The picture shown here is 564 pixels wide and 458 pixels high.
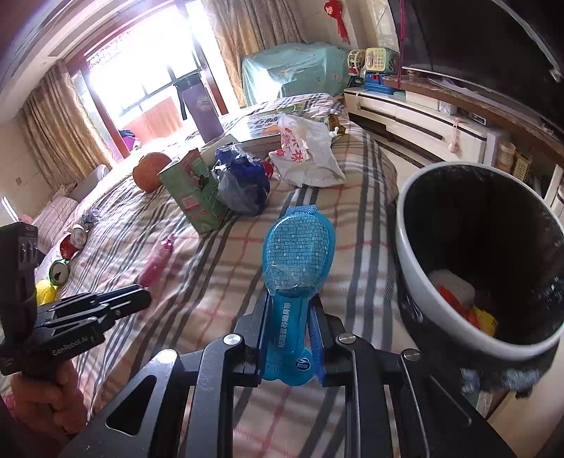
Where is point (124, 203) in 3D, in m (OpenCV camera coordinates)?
(-0.390, -0.093, 0.411)

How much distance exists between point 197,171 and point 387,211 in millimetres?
191

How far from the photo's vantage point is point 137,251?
0.856ft

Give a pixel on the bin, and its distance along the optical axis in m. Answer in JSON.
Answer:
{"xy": [409, 246], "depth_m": 0.123}

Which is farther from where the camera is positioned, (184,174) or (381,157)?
(381,157)

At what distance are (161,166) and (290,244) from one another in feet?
1.33

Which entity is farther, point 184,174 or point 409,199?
point 184,174

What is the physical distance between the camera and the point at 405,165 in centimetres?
102.6

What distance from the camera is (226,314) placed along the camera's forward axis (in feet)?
0.53

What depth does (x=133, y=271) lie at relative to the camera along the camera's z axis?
0.23m

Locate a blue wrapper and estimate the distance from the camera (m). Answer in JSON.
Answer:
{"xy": [296, 264], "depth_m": 0.115}

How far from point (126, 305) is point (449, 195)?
334 mm

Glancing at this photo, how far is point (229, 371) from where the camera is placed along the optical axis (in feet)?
0.21

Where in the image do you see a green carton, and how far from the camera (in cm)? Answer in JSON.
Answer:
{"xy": [197, 190], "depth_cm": 20.1}

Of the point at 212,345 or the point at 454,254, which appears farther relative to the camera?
the point at 454,254

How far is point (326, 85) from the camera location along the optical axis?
1340 millimetres

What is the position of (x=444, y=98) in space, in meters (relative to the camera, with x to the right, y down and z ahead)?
(0.755, -0.687, 0.652)

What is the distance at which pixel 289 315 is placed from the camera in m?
0.11

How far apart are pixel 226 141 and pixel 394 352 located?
333mm

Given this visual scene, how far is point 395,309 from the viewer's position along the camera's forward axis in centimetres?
12.0
